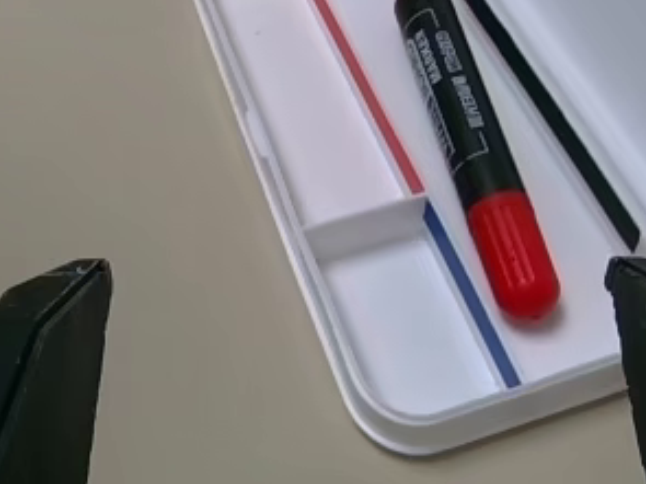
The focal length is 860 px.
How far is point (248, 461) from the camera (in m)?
0.204
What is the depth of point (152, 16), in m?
0.298
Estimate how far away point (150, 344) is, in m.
0.223
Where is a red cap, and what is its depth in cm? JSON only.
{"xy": [504, 224], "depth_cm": 22.2}
